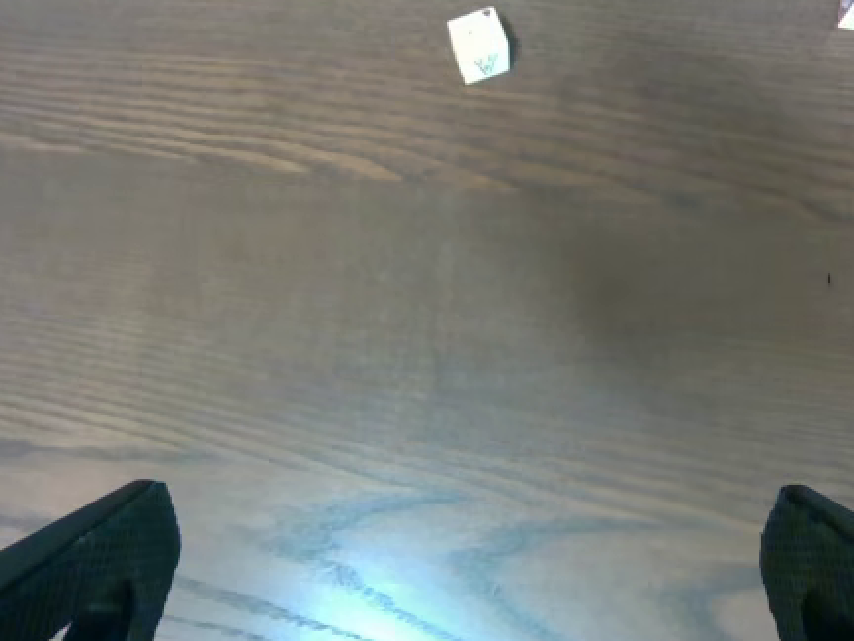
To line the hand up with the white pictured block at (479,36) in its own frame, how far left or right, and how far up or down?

0.4 inches right; 1.5 inches up.

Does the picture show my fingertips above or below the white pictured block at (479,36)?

Below.

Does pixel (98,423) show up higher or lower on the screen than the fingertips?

Higher.

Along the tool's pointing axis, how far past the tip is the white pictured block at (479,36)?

13.8 inches forward.

